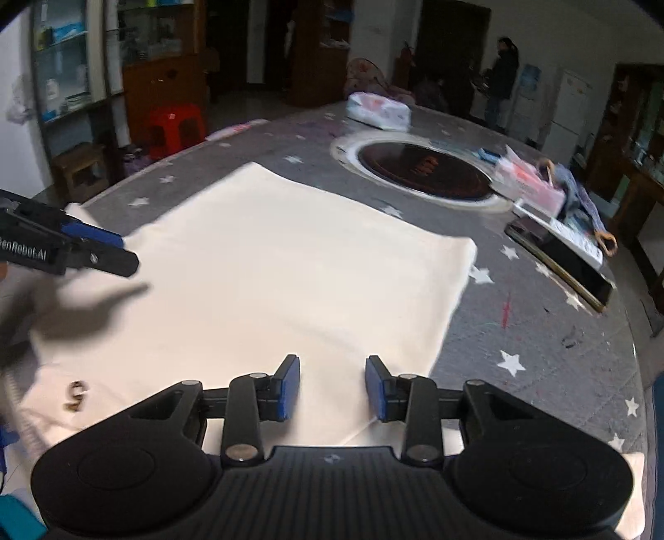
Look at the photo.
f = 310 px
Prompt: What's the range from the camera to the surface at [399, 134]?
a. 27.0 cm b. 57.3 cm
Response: b

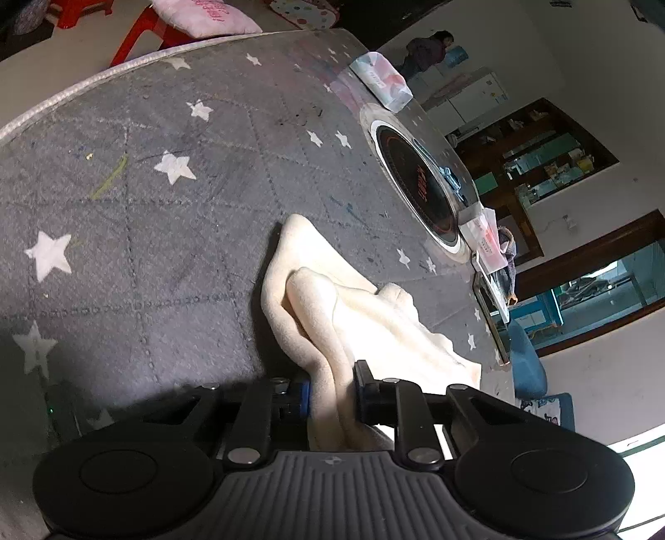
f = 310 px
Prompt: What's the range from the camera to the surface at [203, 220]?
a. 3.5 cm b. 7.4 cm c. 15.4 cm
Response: c

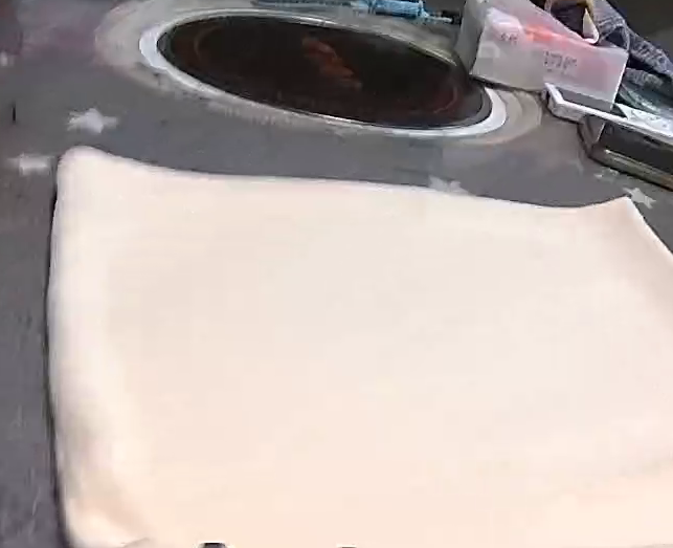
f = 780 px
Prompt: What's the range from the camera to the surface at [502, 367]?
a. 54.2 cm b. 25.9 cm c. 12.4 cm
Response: b

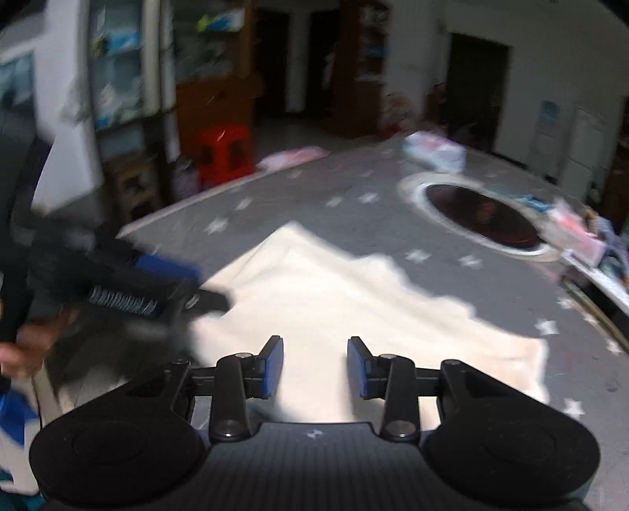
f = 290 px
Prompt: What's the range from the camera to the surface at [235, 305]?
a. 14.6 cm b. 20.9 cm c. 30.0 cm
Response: b

